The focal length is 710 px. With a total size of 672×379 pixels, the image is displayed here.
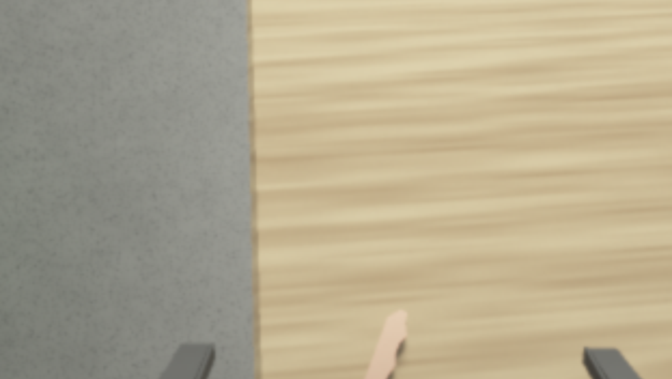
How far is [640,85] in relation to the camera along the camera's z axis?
0.220 meters

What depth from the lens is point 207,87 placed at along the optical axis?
1.058m

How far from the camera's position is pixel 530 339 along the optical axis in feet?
0.585

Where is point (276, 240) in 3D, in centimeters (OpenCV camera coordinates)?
(-1.6, 1.4, 19.3)

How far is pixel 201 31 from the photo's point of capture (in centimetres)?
111.3

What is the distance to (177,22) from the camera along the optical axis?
1.122m

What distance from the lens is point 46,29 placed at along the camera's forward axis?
1113mm

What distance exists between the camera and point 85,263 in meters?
0.915

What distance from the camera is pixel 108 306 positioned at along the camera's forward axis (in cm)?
88.6

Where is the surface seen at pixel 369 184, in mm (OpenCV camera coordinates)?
(10, -1, 202)

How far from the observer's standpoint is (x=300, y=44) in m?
0.228
